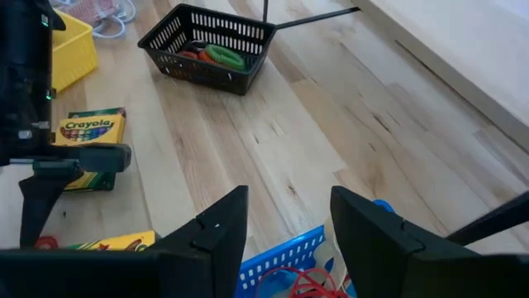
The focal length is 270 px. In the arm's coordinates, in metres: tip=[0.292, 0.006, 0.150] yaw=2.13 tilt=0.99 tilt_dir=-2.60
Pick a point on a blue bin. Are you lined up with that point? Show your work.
Blue bin: at (281, 264)
Spot straight below the gripper: (273, 264)
Error right in the picture ≈ 0.007 m
Error up in the picture ≈ 0.003 m
Picture right, in the arm's axes = (cos(yaw), sin(yaw)) = (cos(2.13), sin(2.13)) = (-0.531, 0.848)
Picture up, in the arm's axes = (-sin(yaw), cos(yaw)) = (-0.848, -0.531)
Move = error right * picture right + error up * picture up = 0.007 * (-0.531, 0.848) + 0.003 * (-0.848, -0.531) = (-0.006, 0.004) m
Target = tip + move = (0.292, 0.006) + (-0.006, 0.004) = (0.286, 0.010) m
Distance to move = sqrt((-0.006)^2 + 0.004^2) = 0.007 m
Lined up (within 0.02 m)? 0.007 < 0.02, so yes
